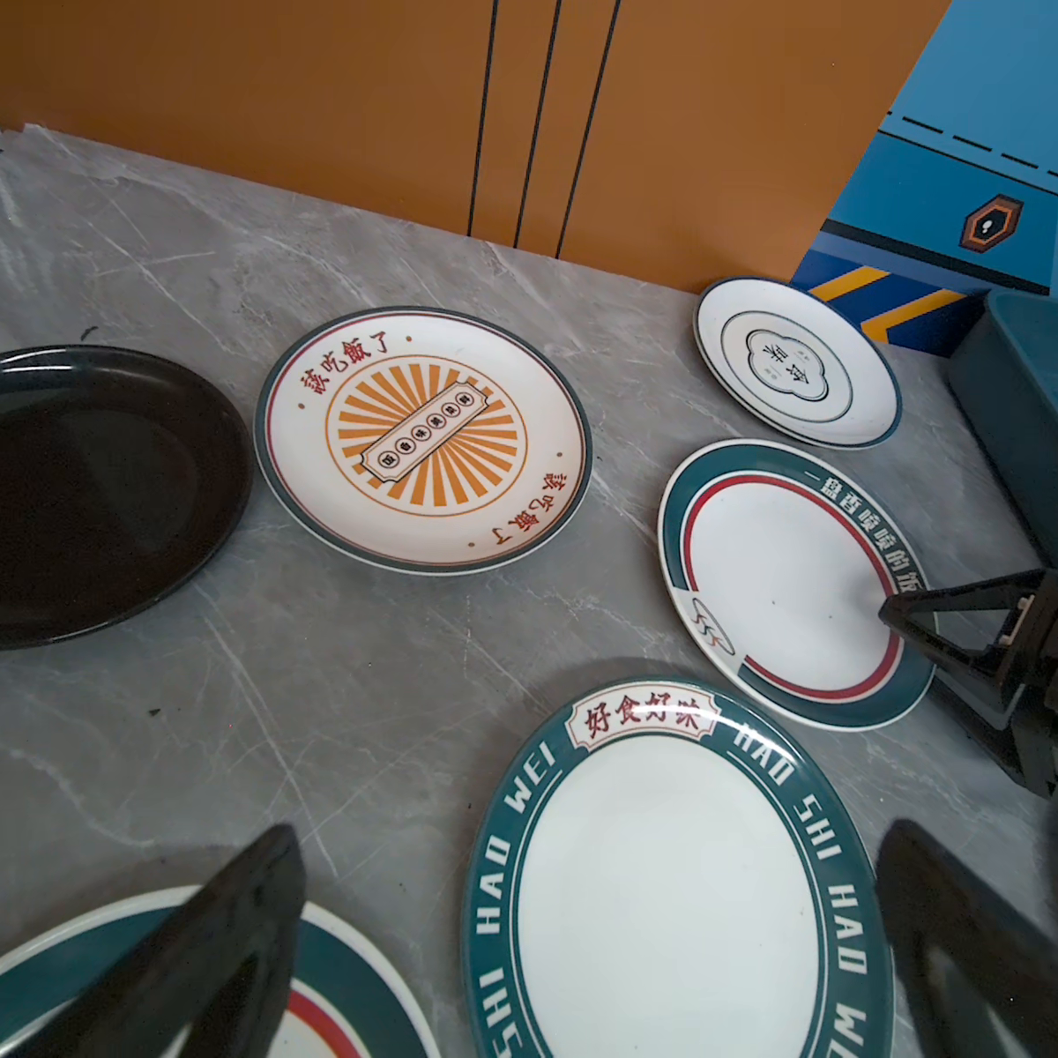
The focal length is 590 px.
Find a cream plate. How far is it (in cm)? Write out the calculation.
Pixel: (424, 438)
Endpoints: (258, 402), (587, 478)
Apparent span = √((587 − 258)² + (478 − 402)²) = 338 px
Physical span ≈ 17.6 cm
Depth = focal length × physical span / apparent span = 590 × 17.6 / 338 = 30.7 cm
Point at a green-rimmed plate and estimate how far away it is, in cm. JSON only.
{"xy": [671, 912], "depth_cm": 24.7}
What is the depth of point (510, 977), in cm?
21.4
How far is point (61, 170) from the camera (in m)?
0.375
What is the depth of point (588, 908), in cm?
23.8
